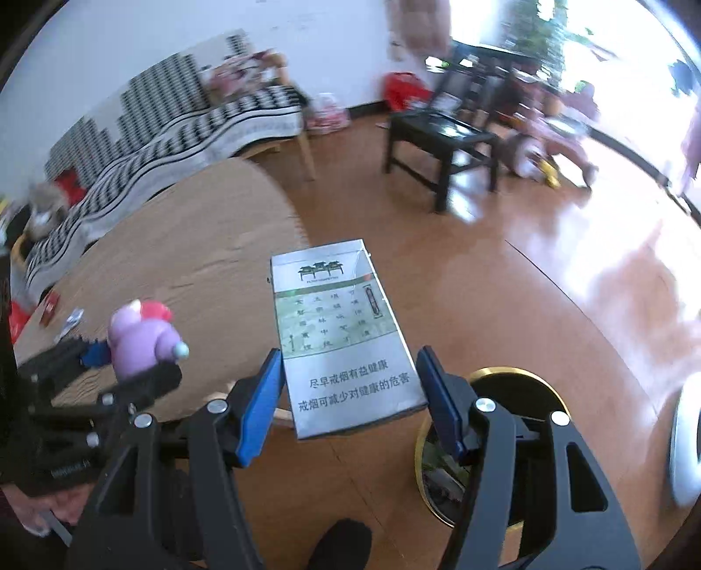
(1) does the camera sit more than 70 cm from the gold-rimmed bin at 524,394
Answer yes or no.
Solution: No.
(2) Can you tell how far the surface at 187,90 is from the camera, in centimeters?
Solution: 94.4 cm.
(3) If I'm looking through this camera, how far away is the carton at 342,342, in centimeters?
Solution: 11.4 cm.
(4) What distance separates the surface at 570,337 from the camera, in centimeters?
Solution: 56.8 cm.
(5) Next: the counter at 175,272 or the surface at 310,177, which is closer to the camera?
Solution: The counter at 175,272.
